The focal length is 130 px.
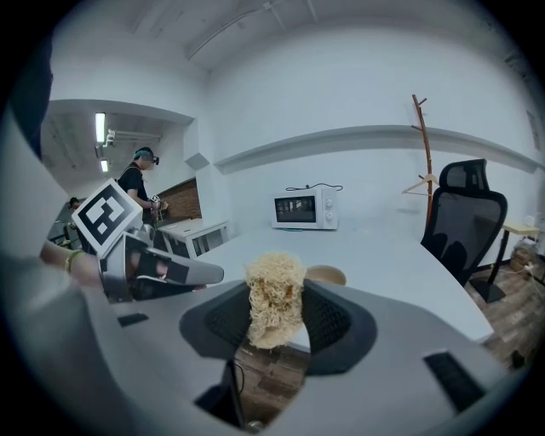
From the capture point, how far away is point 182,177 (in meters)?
2.085

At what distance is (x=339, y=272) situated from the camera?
30.4 centimetres

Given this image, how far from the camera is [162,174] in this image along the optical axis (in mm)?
2535

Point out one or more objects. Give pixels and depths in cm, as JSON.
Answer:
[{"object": "loofah scrubber", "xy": [275, 286], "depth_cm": 9.8}]

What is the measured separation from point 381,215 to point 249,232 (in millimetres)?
1126

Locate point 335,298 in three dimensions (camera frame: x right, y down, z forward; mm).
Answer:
(38, 51, 69)

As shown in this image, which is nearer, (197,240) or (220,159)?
(220,159)

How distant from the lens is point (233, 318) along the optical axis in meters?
0.076

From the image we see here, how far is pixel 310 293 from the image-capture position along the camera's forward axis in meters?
0.091

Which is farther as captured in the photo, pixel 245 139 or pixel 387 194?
pixel 245 139

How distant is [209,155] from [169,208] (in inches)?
98.12

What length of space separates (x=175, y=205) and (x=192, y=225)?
1.911m

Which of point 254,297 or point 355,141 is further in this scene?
point 355,141

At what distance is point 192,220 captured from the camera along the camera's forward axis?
1727mm

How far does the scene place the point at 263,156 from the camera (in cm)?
135.7

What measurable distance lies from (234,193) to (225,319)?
5.638ft

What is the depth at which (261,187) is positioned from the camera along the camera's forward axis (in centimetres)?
144.9

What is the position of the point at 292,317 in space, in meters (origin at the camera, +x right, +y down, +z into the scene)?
(0.015, 0.089, 0.097)
